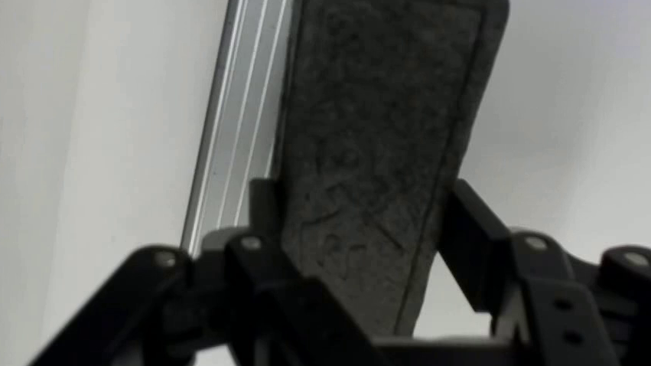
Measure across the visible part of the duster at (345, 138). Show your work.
Actual size ~ 5.2 cm
Opposite edges: (278, 128), (463, 156)
Apparent size = sqrt((463 - 278)**2 + (156 - 128)**2) = 187 px
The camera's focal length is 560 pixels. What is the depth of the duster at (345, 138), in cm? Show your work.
Distance = focal length * actual size / apparent size = 560 * 5.2 / 187 = 15.6 cm
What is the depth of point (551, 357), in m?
0.082
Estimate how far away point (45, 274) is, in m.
0.533
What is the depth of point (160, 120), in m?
0.386
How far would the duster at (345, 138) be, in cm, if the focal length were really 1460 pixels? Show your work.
Distance = focal length * actual size / apparent size = 1460 * 5.2 / 187 = 40.6 cm
